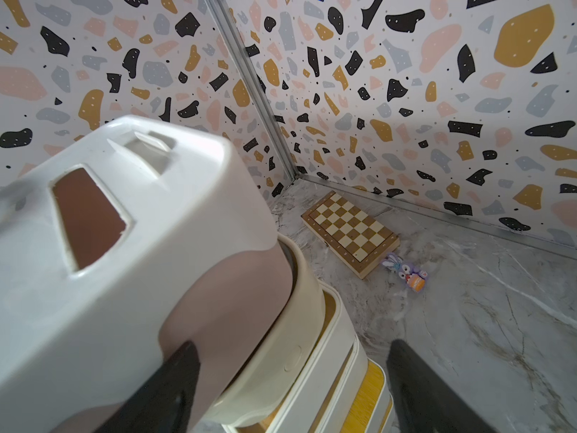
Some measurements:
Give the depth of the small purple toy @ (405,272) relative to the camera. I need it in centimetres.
47.8 centimetres
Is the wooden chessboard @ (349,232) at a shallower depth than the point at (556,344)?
nope
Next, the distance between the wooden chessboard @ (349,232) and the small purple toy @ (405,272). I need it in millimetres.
153 millimetres
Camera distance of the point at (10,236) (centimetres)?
11.4 centimetres
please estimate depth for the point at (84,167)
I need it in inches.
5.6 inches
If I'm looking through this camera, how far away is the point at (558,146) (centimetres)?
35.5 centimetres
